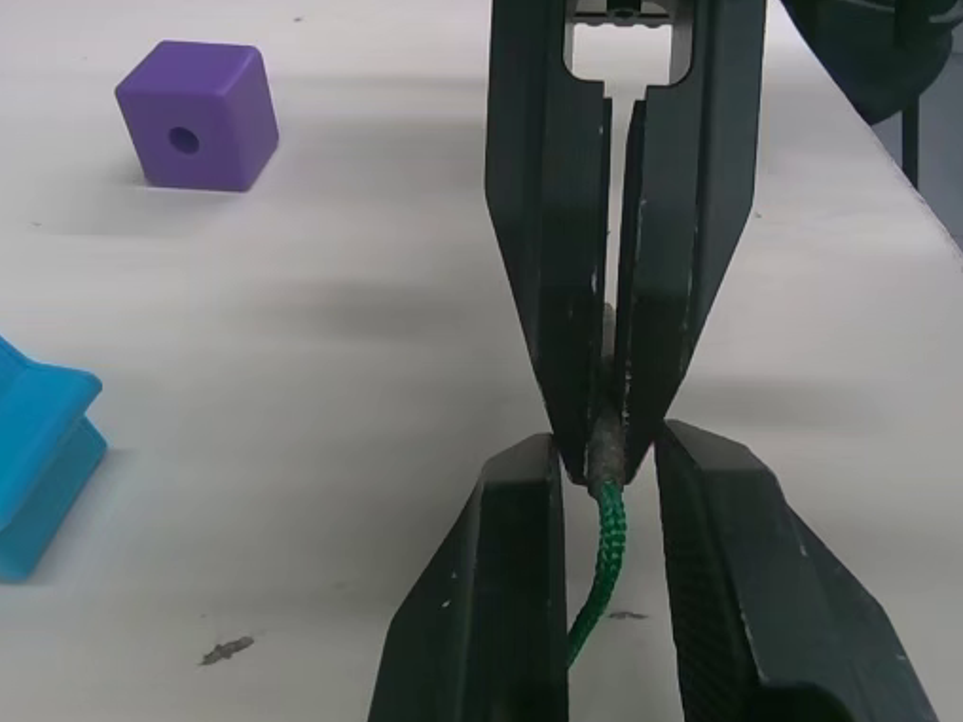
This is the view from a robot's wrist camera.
[request] What depth does the camera see the blue block at pixel (18, 448) at? A rough figure will do.
[reply] about 106 millimetres
[request] Let's figure out how wide the purple cube at pixel (194, 103) is. A rough figure will do.
[reply] about 37 millimetres
